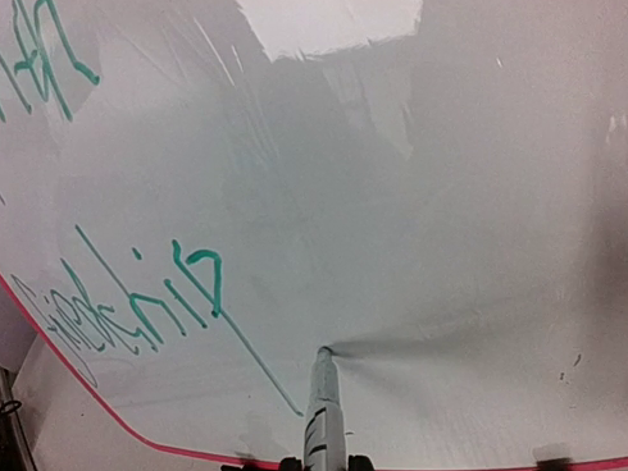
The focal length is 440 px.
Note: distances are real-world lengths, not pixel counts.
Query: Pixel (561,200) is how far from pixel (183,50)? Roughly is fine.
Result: ~97 millimetres.
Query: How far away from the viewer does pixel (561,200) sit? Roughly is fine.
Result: ~87 millimetres.
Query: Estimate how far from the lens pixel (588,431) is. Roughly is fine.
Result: ~117 millimetres.
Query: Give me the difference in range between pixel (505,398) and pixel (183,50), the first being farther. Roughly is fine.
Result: ~21 millimetres.
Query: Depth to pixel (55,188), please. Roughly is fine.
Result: ~151 millimetres.
